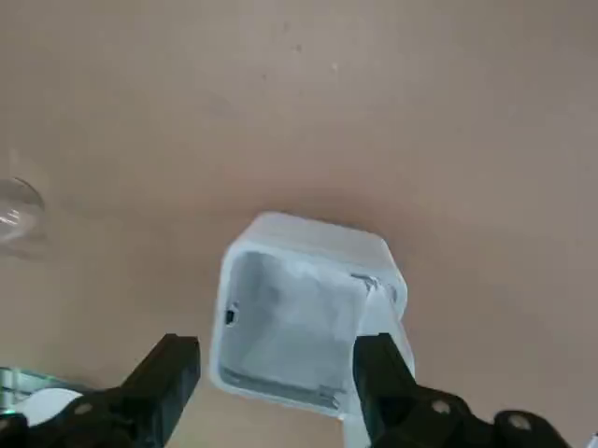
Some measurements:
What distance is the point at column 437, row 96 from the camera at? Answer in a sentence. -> It's roughly 0.344 meters from the lens.
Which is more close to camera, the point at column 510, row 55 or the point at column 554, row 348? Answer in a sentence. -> The point at column 510, row 55 is the nearer one.
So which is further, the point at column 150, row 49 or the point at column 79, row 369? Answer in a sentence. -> That's the point at column 79, row 369.
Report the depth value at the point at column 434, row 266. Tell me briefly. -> Roughly 0.395 meters from the viewpoint.
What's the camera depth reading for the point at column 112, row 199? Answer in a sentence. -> I'd say 0.409 meters.
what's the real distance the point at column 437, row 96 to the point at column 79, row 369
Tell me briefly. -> Straight line: 0.558 meters.
